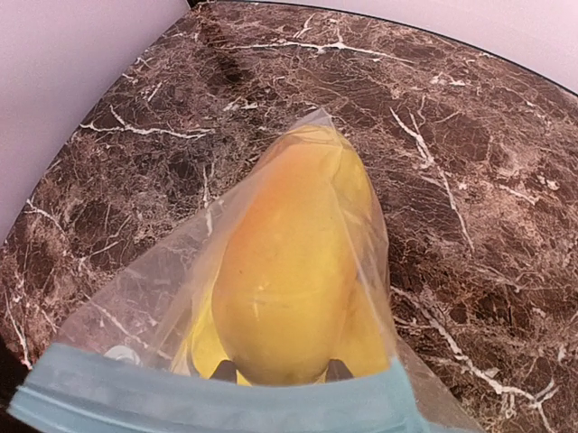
Depth to the point at (241, 16), please.
45.0 cm

What's the front-to-back distance from the point at (169, 271) to the point at (366, 51), relative to the camera?
6.8 cm

Please report the distance between the lens and the point at (503, 24).
28.1 cm

Tell me which of the point at (495, 171) and the point at (165, 225) is more distant from the lens.
The point at (165, 225)

Checking: how far is the point at (392, 44) from my camera right now?
34.6 cm

If I drew a straight line from the point at (392, 44) to the point at (169, 271), how long would it be?
38.3 cm

What's the straight distance from the point at (503, 24) over to the point at (165, 225)?
49.5 cm

